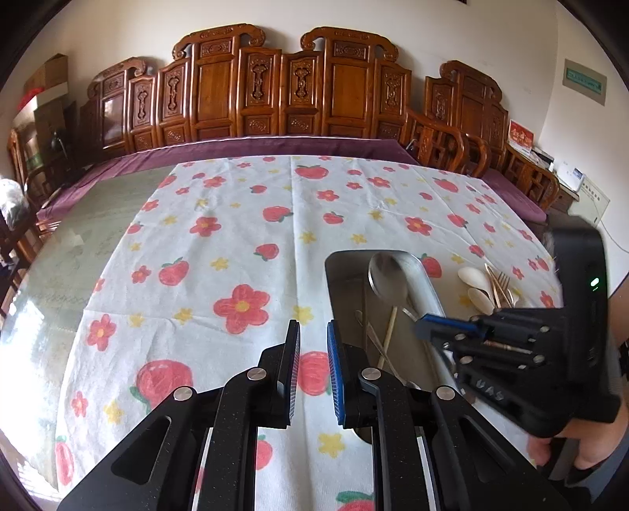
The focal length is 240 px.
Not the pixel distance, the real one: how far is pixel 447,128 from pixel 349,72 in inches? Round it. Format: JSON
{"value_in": 24}
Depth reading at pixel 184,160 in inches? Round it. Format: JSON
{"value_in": 34}
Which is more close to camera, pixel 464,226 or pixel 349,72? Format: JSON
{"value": "pixel 464,226"}
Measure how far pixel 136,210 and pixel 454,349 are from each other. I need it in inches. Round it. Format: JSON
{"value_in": 23}
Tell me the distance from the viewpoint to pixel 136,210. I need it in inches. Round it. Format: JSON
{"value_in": 16}
